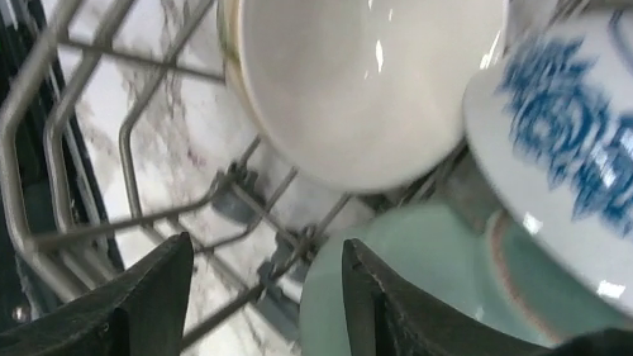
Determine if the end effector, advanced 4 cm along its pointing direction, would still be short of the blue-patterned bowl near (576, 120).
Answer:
Nope
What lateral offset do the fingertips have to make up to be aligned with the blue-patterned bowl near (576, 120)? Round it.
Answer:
3 in to the right
